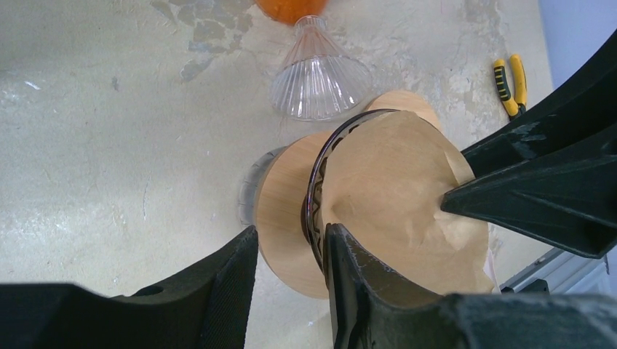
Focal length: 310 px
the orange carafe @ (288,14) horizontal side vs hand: left
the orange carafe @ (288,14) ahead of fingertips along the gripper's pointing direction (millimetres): 243
